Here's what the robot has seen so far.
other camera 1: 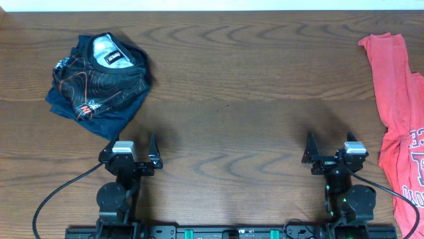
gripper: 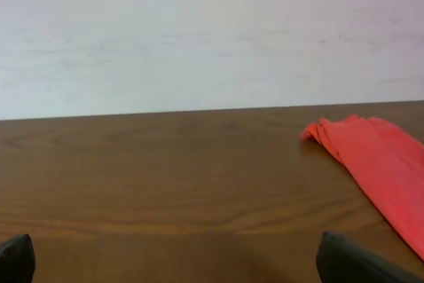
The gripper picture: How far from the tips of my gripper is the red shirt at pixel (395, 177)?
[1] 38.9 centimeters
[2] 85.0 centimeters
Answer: 1
